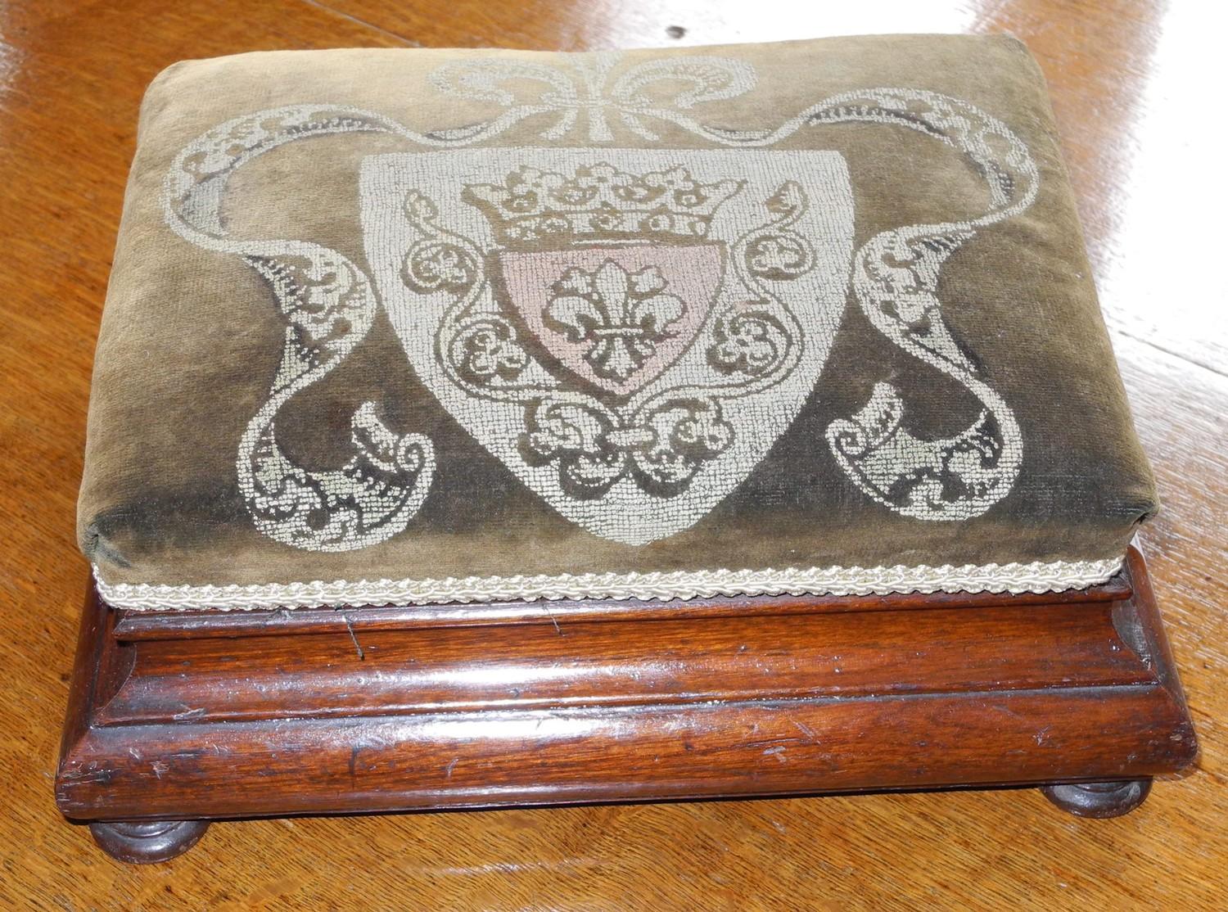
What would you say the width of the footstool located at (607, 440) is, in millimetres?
I'd say 297 millimetres.
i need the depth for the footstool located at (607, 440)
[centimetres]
Maybe 62.7 centimetres.
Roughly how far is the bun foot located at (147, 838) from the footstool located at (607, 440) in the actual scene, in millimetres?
I'd say 194 millimetres.
